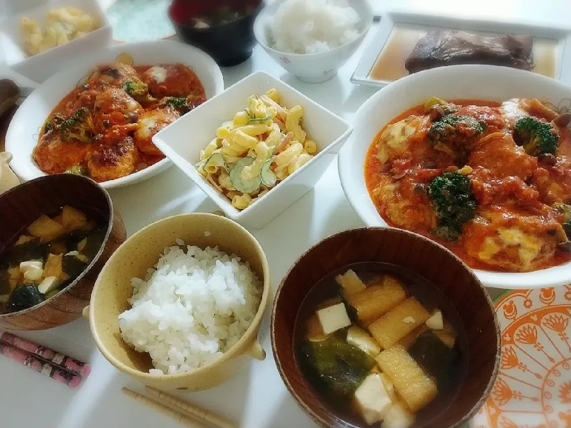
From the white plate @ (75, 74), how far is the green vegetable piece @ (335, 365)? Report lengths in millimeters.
~407 millimeters

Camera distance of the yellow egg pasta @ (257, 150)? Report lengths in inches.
Roughly 19.4 inches.

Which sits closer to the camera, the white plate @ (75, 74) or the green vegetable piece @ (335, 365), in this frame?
It's the green vegetable piece.

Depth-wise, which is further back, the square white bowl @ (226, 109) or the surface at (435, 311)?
The square white bowl @ (226, 109) lies farther out.

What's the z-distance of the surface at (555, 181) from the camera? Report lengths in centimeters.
Depth: 48.5 centimeters.

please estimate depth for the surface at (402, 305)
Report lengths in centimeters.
About 42.1 centimeters.

